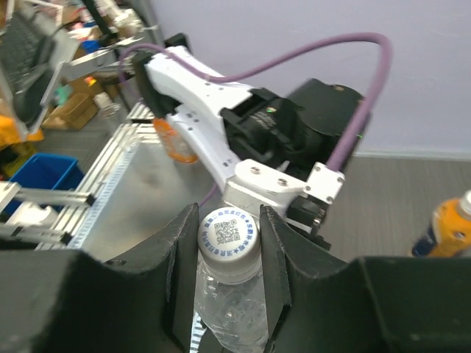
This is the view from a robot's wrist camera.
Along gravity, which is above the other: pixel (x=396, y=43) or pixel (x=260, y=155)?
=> Pixel (x=260, y=155).
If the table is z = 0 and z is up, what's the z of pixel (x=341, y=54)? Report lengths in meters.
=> Roughly 0.231 metres.
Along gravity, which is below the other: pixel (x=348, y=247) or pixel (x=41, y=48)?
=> Pixel (x=348, y=247).
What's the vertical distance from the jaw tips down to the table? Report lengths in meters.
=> Roughly 0.441 metres.
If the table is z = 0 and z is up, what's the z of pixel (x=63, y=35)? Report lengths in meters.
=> Roughly 0.404 metres.
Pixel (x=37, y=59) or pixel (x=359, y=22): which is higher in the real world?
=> Pixel (x=37, y=59).
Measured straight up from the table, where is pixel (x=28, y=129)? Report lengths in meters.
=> Roughly 0.316 metres.
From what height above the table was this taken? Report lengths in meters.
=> Roughly 0.565 metres.
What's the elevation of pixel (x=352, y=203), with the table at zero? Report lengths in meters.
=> Roughly 0.000 metres.
